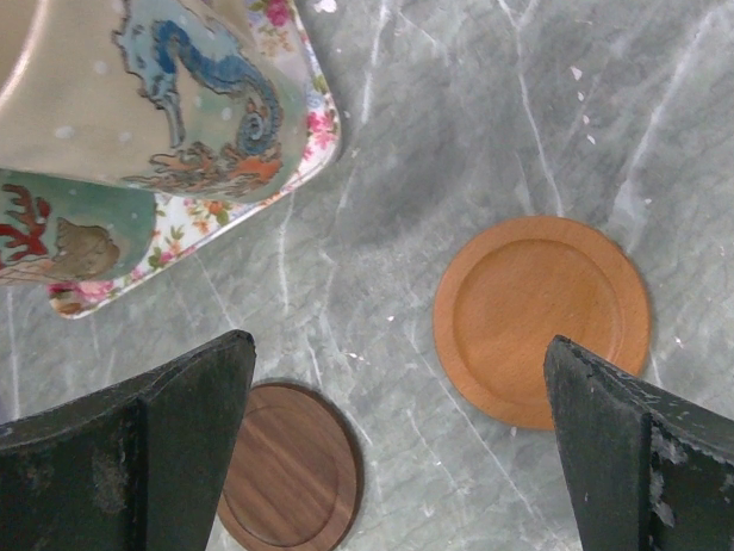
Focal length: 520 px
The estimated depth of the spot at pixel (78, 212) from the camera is 26.4 cm.
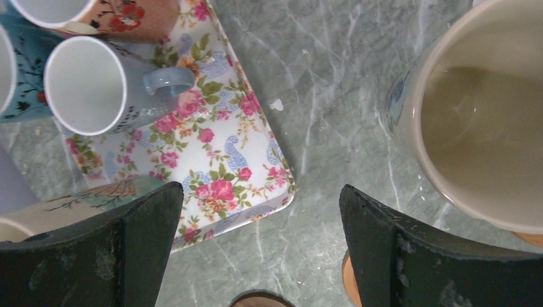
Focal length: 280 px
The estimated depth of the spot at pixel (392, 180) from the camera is 24.8 cm.
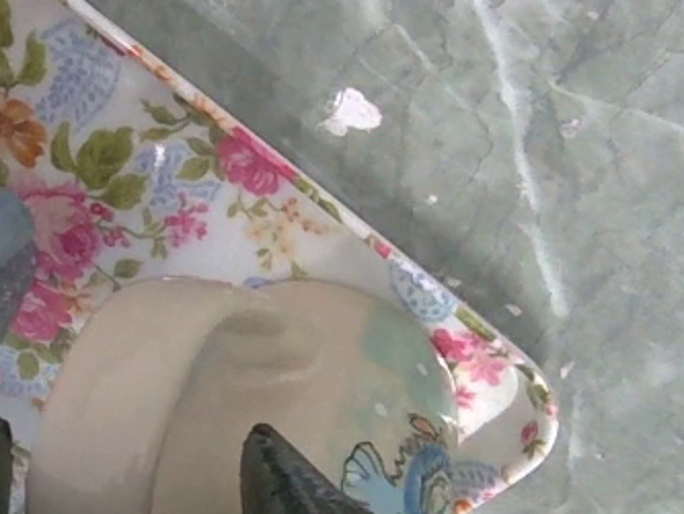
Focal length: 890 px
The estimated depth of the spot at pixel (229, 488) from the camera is 14.5 cm.
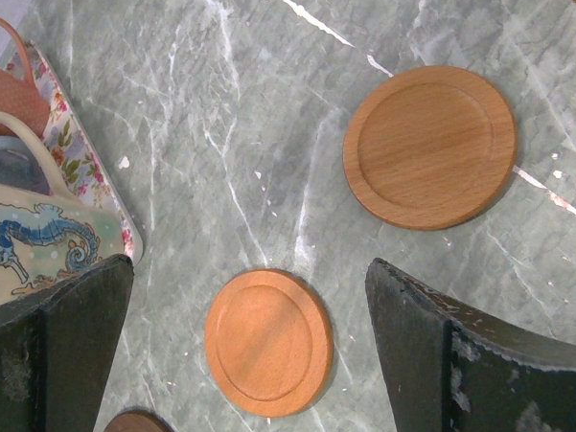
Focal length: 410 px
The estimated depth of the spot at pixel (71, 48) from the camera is 40.1 cm.
